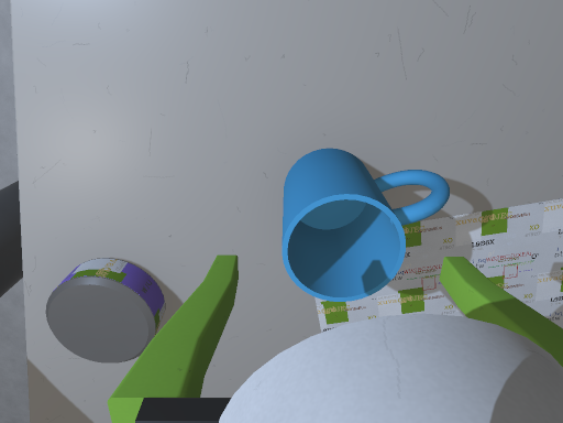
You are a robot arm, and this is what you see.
How much farther the spot at pixel <185, 255> is than the spot at pixel <379, 90> from the camera: 54 mm.
Straight-line distance, the mug at <348, 230> to the can at <106, 311>: 193 mm.
Relative to the camera, the spot at pixel <342, 195> sits at a depth of 190 mm.
